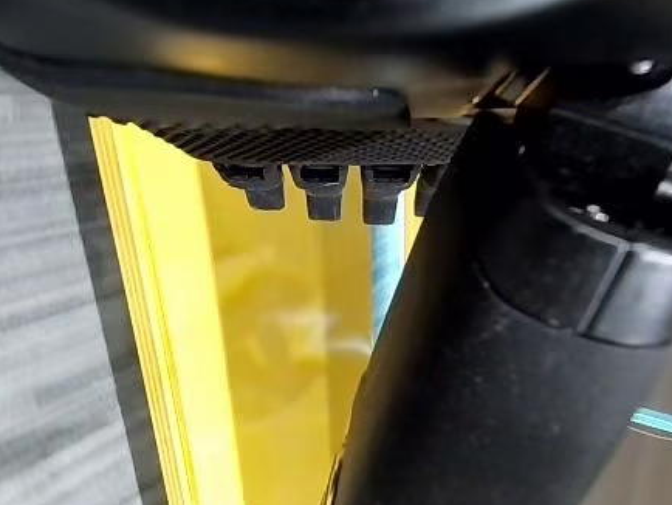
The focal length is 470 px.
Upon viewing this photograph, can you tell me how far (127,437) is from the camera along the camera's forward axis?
31.34 inches

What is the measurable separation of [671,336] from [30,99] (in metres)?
0.717

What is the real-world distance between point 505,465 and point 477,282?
0.112 feet

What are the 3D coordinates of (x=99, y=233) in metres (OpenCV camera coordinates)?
(-0.345, -0.025, 0.696)

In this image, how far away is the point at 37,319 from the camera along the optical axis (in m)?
0.656

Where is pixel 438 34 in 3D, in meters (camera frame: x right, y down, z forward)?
(0.012, -0.025, 0.053)

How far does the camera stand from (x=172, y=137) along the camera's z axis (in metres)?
0.084

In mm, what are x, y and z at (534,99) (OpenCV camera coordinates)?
(28, -21, 65)

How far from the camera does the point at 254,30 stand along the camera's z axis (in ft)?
0.175

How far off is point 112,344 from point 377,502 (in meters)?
0.752

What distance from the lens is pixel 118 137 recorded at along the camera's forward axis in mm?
508

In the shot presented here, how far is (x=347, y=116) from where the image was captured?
0.220 ft

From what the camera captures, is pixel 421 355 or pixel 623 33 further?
pixel 421 355

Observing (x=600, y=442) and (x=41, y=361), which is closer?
(x=600, y=442)

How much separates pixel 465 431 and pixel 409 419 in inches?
0.40

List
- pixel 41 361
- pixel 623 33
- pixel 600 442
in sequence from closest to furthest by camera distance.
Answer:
pixel 623 33, pixel 600 442, pixel 41 361

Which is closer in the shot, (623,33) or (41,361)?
(623,33)

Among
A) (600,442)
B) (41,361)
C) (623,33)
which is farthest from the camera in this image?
(41,361)

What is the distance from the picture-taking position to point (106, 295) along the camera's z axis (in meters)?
0.721

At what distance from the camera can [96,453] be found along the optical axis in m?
0.759

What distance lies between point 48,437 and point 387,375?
0.782 m

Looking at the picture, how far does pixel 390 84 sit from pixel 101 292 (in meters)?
0.749

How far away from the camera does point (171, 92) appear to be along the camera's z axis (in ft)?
0.208
